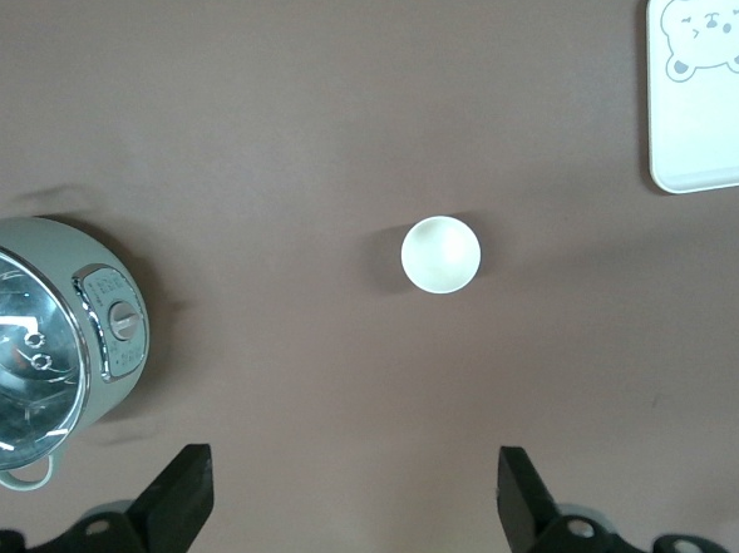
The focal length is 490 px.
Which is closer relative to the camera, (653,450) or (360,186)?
(360,186)

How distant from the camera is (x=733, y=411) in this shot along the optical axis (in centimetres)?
57.9

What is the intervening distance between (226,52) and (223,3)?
0.048 m

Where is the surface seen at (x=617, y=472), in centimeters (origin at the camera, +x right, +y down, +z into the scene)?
(31.9, 25.1, 60.3)

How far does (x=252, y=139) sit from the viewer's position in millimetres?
544

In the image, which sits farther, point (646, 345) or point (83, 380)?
point (646, 345)

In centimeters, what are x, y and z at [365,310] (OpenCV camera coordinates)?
(-0.4, 4.0, 57.6)

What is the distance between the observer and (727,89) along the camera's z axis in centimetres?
51.0

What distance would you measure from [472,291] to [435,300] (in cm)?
4.4

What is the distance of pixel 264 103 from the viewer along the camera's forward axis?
53.6 centimetres

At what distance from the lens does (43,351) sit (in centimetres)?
53.0

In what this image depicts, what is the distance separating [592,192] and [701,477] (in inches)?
15.70

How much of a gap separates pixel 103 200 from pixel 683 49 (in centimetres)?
65.6

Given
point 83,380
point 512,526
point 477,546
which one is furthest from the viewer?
point 477,546

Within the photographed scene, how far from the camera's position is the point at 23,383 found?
536 millimetres

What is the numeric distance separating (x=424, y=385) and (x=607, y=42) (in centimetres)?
43.2

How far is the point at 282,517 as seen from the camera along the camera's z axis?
63.8 cm

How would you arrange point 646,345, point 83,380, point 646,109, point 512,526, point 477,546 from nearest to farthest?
1. point 512,526
2. point 83,380
3. point 646,109
4. point 646,345
5. point 477,546

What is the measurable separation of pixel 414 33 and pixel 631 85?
239mm

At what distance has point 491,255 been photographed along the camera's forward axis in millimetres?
556

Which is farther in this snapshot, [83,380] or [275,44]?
[275,44]

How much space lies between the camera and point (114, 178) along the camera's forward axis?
0.559 m

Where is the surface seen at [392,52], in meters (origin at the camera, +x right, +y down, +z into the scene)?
(0.024, -0.238, 0.519)
